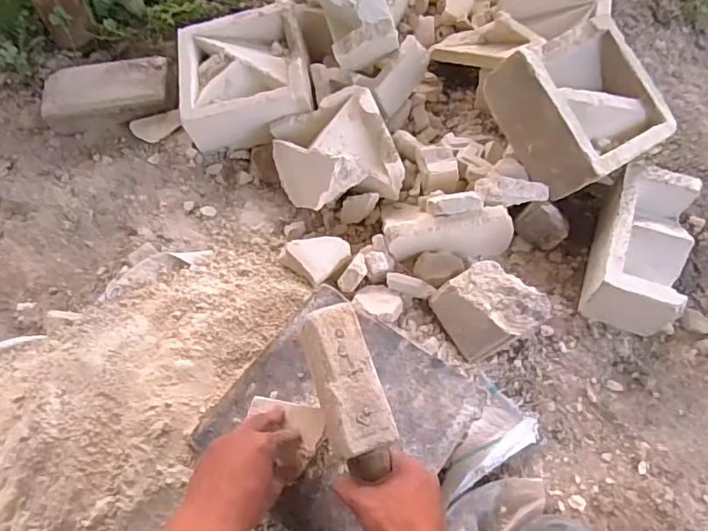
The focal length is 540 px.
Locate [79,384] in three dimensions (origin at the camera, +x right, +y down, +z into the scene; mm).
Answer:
(-320, 139, 629)

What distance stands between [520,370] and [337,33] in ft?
1.873

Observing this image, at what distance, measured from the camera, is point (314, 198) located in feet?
2.535

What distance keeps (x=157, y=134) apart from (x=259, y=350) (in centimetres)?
44.8

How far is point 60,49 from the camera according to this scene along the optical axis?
102.1 cm

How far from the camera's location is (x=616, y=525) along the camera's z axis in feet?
1.984

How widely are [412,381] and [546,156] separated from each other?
0.351m

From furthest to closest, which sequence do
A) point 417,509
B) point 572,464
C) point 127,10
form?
1. point 127,10
2. point 572,464
3. point 417,509

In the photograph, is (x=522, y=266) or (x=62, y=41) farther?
(x=62, y=41)

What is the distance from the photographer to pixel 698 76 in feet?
3.019

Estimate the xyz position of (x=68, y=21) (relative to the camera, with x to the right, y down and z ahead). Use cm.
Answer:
(-50.6, -43.2, 95.6)

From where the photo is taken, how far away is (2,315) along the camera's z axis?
0.774 meters

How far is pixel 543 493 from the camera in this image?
0.612 meters

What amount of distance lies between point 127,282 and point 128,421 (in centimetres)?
21.2

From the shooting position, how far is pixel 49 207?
0.858m

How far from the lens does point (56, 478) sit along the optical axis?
0.577 m

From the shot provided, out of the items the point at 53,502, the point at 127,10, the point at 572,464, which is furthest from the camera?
the point at 127,10

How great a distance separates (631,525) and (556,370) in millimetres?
188

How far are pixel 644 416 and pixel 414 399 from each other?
29.6 cm

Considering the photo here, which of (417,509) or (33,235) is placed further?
(33,235)

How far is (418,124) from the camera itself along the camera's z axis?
0.904 m

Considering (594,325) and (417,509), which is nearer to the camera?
(417,509)

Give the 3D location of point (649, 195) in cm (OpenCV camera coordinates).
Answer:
(39.4, -9.3, 72.0)
